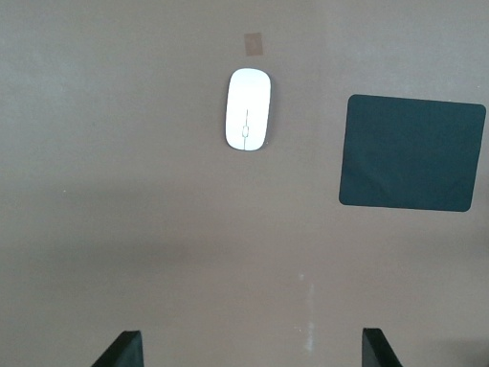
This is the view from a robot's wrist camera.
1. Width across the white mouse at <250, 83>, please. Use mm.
58 millimetres
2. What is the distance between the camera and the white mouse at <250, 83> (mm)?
518 millimetres
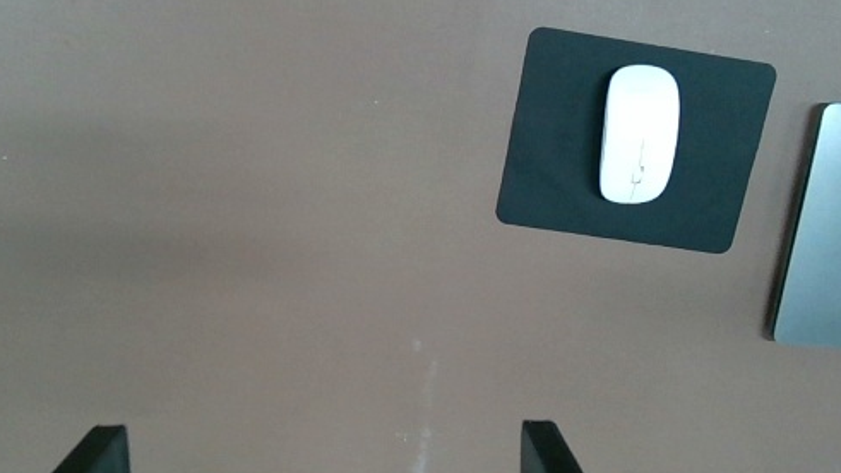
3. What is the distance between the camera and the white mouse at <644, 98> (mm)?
521 millimetres
